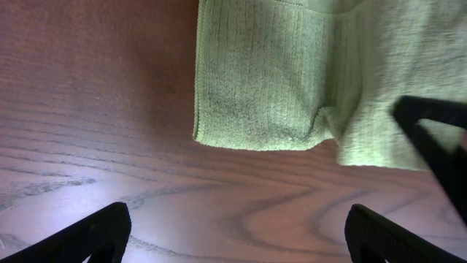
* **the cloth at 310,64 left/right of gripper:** right
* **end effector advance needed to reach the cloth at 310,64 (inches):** 6.8
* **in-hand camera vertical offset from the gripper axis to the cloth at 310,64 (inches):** 1.1 up
